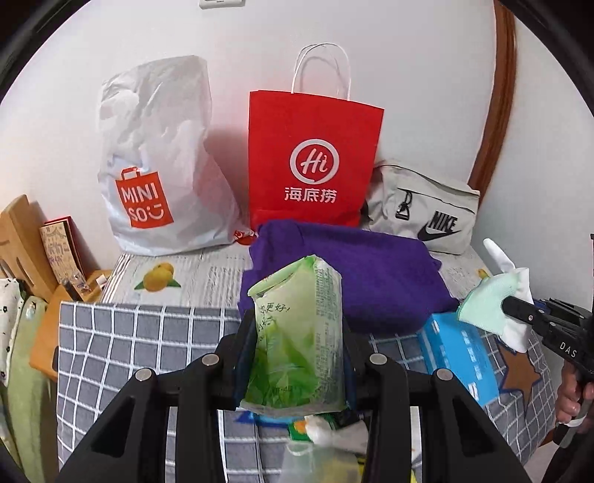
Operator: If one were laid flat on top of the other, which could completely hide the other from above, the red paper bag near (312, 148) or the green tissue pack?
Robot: The red paper bag.
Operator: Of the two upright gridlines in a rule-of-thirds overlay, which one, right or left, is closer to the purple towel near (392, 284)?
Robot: Right.
